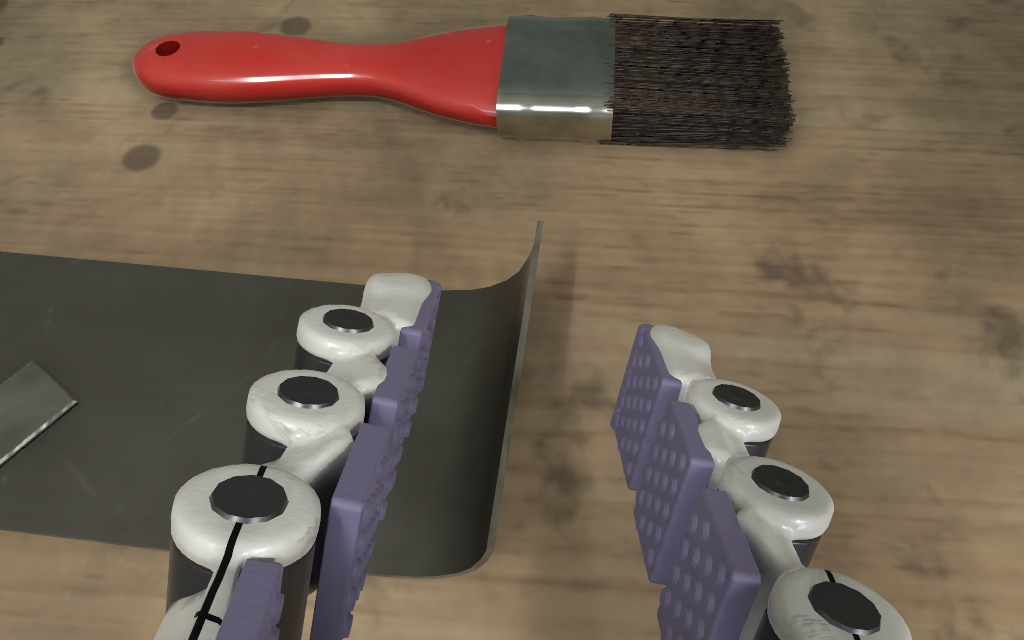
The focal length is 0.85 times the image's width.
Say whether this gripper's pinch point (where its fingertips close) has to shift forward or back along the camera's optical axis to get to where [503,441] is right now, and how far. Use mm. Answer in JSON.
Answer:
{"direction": "forward", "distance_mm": 38}

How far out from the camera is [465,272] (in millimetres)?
259

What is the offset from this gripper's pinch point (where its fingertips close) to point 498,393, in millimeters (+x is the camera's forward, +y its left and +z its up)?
(70, 6, -4)

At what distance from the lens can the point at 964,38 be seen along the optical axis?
1.033 ft

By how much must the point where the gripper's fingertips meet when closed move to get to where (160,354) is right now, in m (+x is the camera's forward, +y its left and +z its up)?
(0.095, 0.101, 0.004)

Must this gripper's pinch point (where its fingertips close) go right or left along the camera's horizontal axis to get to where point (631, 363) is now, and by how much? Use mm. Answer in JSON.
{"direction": "right", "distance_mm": 19}

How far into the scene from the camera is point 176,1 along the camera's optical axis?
0.340 meters

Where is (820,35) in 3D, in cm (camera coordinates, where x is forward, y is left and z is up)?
(31.8, -11.2, 10.3)

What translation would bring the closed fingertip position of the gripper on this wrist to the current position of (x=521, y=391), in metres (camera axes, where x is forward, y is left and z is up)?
(0.086, 0.000, -0.005)

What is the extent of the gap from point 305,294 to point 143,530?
0.254ft

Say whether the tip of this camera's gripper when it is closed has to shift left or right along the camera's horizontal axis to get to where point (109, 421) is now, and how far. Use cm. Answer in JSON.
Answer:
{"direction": "left", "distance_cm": 11.0}

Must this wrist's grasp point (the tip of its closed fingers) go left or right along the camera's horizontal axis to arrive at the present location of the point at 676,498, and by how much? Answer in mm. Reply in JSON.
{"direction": "right", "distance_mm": 20}

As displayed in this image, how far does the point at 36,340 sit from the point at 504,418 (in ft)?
0.462

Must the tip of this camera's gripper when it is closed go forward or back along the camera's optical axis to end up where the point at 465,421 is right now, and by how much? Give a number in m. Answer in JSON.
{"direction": "forward", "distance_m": 0.074}

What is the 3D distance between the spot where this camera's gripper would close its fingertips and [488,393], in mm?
75

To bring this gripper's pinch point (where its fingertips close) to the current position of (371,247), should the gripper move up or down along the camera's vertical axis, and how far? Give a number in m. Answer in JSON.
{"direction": "up", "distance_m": 0.036}

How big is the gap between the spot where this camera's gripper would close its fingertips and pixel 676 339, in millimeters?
29

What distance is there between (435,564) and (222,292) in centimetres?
10.7

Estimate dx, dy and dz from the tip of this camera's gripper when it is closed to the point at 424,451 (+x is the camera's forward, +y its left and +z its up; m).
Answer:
(0.073, 0.025, -0.019)

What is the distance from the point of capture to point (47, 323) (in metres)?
0.251
